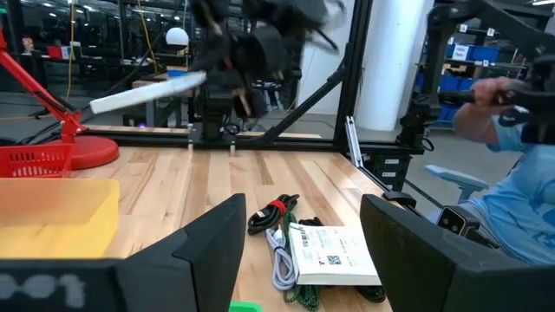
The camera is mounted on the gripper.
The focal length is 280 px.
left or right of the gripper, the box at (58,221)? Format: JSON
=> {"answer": "left"}
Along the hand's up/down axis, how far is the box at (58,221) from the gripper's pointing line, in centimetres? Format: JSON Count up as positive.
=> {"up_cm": -15.6}
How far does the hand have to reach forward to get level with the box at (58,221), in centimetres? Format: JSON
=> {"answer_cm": 23.1}
